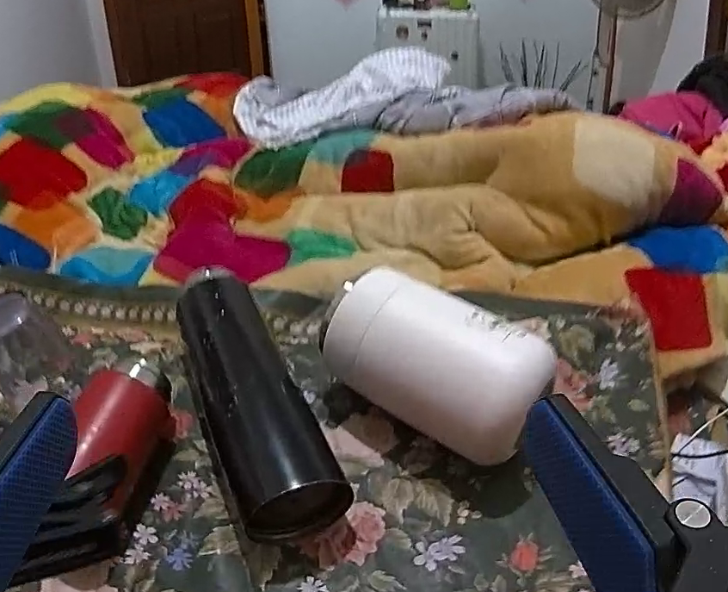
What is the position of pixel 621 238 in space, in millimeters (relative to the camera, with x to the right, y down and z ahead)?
(344, -69, 645)

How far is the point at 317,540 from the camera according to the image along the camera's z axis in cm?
28.1

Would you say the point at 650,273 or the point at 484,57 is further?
the point at 484,57

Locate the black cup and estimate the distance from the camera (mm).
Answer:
(256, 414), 281 mm

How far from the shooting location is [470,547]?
274 mm

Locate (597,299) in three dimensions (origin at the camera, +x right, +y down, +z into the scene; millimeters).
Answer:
(256, 8, 542)

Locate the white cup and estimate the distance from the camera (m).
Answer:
(438, 361), 0.291 m

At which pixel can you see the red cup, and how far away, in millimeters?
(114, 421), 281 millimeters

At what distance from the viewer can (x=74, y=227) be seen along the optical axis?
2.172 ft

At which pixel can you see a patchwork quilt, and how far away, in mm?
(312, 207), 727 mm

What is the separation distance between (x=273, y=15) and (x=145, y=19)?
0.968 meters

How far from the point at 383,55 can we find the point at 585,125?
544 millimetres

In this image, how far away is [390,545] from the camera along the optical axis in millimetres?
278

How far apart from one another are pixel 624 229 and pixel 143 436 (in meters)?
0.611

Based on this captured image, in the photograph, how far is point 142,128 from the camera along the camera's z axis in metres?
0.903

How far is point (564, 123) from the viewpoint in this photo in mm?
651

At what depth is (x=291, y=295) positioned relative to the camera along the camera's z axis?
21.32 inches

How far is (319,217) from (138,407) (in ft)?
1.498

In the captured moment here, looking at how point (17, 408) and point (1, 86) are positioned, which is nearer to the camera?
point (17, 408)

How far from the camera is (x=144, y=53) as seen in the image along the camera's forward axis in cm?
246.3
